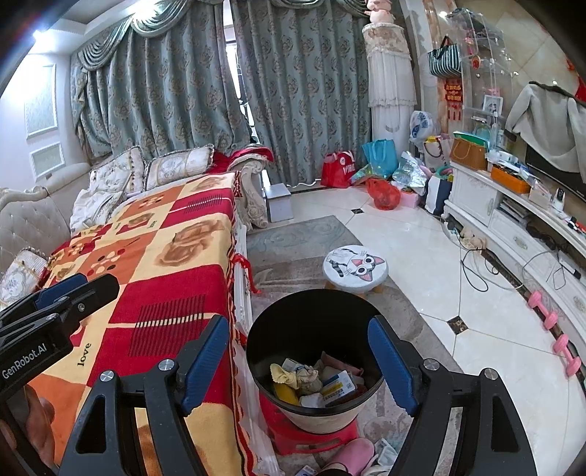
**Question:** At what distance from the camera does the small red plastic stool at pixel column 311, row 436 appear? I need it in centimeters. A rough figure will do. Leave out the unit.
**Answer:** 36

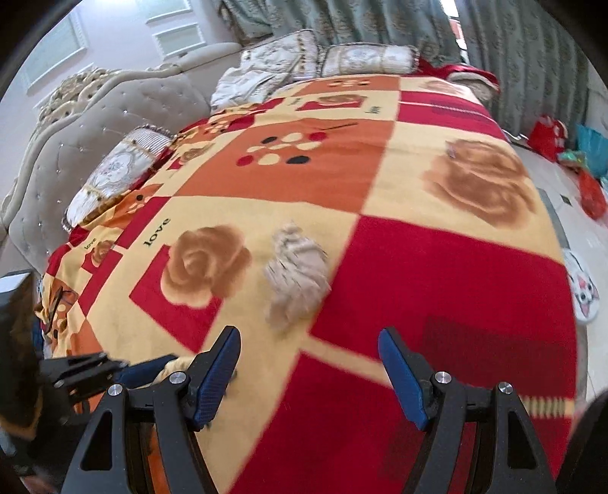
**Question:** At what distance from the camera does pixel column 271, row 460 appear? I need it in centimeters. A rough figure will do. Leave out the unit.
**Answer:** 11

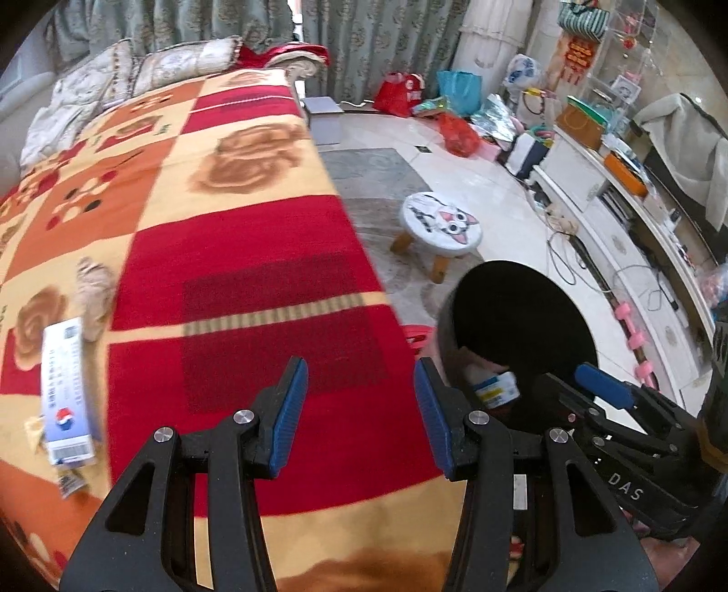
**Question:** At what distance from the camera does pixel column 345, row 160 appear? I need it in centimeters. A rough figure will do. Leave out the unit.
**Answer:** 122

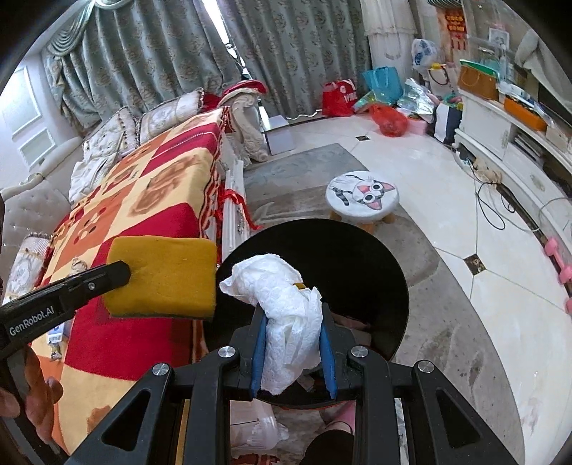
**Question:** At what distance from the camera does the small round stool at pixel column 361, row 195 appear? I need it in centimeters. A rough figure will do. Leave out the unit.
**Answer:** 71

